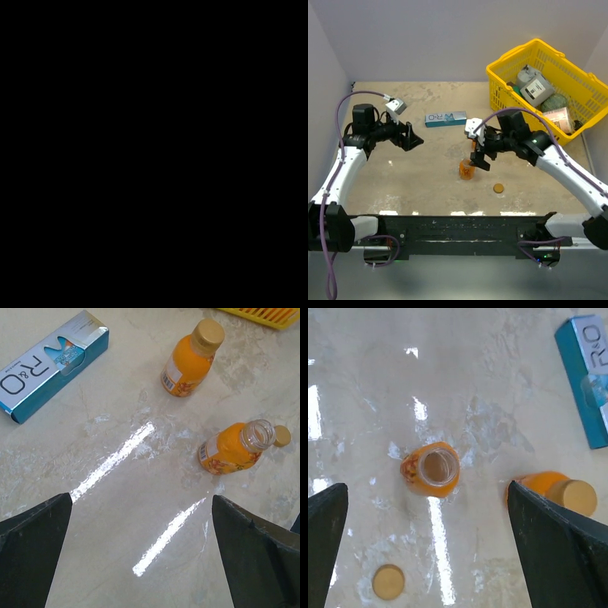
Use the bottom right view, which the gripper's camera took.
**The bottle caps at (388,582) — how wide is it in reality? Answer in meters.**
Approximately 0.040 m.

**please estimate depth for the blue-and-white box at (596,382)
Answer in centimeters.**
About 39.5 cm.

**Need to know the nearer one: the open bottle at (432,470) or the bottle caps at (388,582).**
Looks like the open bottle.

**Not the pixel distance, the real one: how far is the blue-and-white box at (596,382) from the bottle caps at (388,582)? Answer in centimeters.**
It's about 38.4 cm.

